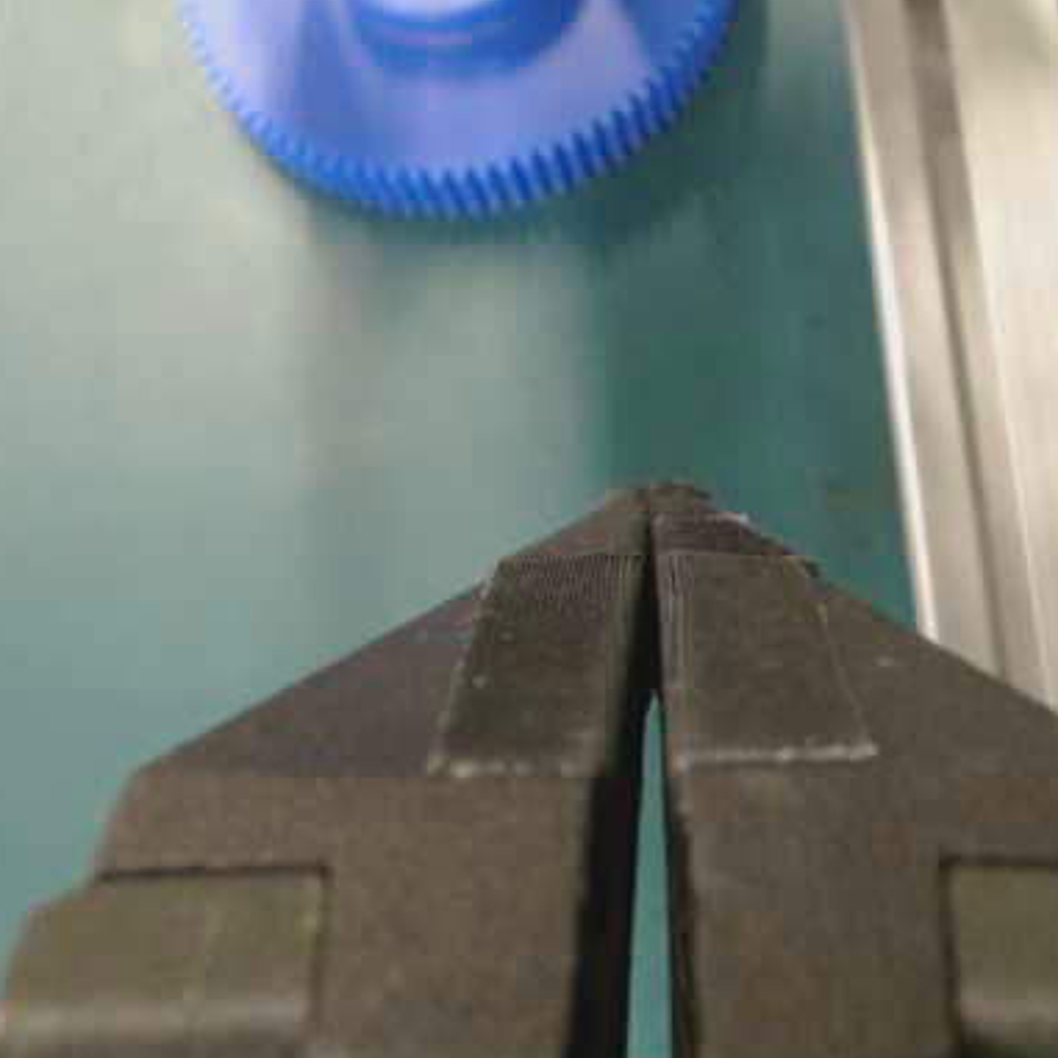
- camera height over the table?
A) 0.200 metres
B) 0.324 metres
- B
